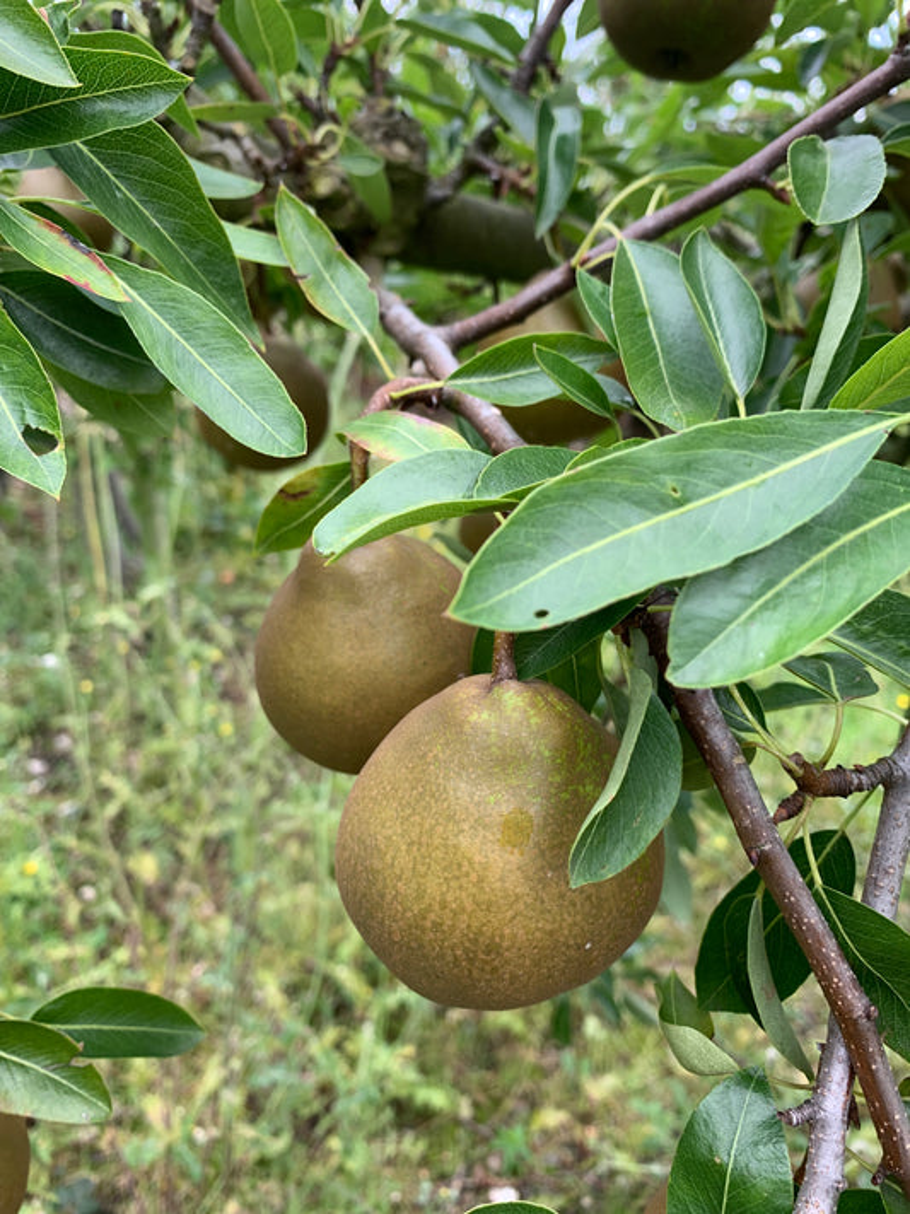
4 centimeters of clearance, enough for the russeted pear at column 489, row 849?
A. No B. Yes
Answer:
A. No
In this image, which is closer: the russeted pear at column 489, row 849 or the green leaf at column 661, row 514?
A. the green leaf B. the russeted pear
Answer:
A. the green leaf
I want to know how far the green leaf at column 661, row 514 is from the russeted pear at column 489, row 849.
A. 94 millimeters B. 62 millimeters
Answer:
A. 94 millimeters
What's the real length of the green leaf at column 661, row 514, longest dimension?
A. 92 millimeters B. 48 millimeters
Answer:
A. 92 millimeters
